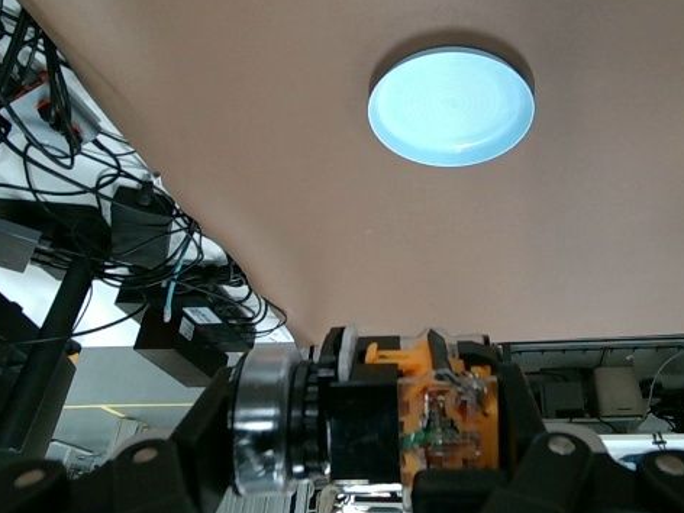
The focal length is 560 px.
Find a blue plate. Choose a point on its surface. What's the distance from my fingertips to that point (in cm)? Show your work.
Where the fingertips would meet: at (369, 384), depth: about 16.4 cm
Blue plate: at (451, 106), depth: about 65.1 cm
Forward = object depth - fingertip depth = 65.1 - 16.4 = 48.7 cm
Right of the fingertips: about 6.3 cm
Down from the fingertips: about -14.6 cm
Straight-line distance = sqrt(forward^2 + right^2 + down^2) = sqrt(48.7^2 + 6.3^2 + (-14.6)^2) = 51.2 cm
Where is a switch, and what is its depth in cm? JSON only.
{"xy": [397, 425], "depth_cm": 13.0}
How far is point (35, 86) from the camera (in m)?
0.641
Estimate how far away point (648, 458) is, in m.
0.105
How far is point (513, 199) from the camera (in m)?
0.802
